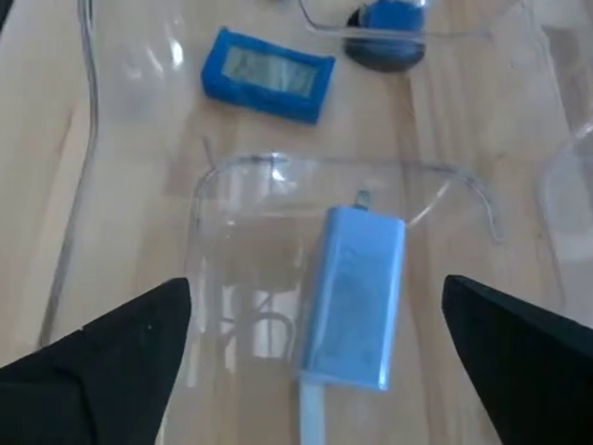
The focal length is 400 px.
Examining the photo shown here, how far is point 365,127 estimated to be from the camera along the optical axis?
0.21 m

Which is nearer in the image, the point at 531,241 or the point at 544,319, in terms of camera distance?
the point at 544,319

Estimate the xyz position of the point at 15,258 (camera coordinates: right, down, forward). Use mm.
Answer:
(-120, 16, 166)

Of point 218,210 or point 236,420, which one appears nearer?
point 236,420

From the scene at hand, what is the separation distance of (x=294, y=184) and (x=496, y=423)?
13.0 centimetres

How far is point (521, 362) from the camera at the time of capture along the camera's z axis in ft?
0.25

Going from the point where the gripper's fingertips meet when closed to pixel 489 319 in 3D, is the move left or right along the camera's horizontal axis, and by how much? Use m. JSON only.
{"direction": "right", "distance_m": 0.034}

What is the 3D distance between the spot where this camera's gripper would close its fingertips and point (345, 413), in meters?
0.07

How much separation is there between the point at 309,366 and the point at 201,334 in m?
0.06

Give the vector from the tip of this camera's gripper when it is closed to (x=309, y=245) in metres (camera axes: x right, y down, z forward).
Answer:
(-0.002, -0.008, 0.071)

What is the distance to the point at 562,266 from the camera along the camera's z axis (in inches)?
7.38

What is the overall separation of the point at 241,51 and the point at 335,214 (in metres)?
0.12

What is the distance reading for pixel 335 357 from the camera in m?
0.11

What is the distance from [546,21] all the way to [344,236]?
0.750 ft

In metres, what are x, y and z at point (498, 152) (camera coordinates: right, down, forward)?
(0.105, -0.036, 0.210)

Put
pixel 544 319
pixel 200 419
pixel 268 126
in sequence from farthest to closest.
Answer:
pixel 268 126
pixel 200 419
pixel 544 319

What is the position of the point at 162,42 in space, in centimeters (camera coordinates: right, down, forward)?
(-7.5, -10.0, 21.9)

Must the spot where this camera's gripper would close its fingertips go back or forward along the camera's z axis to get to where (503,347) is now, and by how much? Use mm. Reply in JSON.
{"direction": "back", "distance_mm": 27}

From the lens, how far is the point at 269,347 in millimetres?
162

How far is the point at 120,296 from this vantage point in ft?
0.54

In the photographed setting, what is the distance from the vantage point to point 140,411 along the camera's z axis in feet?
0.25

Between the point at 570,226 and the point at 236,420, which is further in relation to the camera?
the point at 570,226

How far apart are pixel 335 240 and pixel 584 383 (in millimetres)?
76

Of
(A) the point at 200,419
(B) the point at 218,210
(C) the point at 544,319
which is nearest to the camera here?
(C) the point at 544,319

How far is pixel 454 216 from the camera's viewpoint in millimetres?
193

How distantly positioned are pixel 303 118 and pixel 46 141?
126 mm

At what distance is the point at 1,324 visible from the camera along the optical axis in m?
0.15
